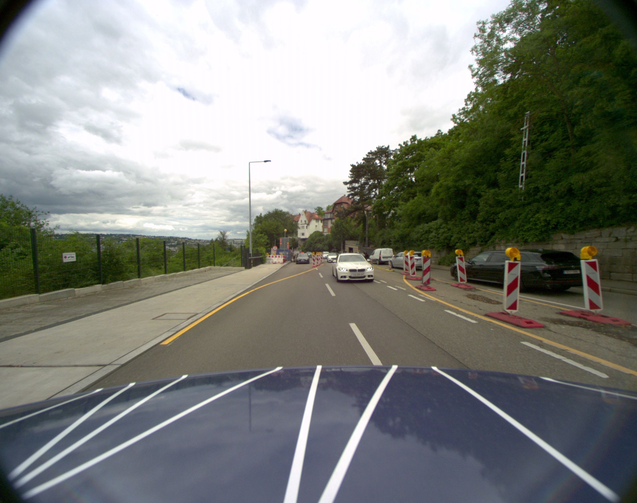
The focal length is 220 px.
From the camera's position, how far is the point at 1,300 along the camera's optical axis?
619cm

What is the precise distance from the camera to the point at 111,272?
9349 millimetres

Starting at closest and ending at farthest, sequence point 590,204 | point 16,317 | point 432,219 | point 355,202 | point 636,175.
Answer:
point 16,317 → point 636,175 → point 590,204 → point 432,219 → point 355,202

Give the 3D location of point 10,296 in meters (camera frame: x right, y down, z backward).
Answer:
(-8.86, 1.22, -6.40)

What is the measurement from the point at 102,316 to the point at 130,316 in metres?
0.75

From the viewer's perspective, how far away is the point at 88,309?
6.45 metres

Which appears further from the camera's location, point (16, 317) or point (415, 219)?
point (415, 219)

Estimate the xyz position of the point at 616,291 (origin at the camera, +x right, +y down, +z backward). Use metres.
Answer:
(9.62, 1.22, -7.24)

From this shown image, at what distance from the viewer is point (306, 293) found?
29.7 feet

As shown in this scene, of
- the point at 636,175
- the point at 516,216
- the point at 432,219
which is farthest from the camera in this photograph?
the point at 432,219

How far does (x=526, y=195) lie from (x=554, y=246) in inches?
114

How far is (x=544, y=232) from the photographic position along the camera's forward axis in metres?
10.8

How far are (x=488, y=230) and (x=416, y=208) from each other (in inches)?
344

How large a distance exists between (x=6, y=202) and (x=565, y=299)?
29245mm

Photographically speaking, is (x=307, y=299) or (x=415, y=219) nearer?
(x=307, y=299)

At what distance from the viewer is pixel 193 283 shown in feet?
38.6

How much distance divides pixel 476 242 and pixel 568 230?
19.4 feet

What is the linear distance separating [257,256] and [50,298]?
16.7 metres

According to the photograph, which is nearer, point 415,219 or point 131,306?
point 131,306

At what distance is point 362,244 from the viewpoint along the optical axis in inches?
2045

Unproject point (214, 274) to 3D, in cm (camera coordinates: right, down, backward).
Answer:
(-738, 146, -1571)

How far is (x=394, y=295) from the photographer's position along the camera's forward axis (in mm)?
8030

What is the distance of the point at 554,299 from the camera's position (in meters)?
7.06
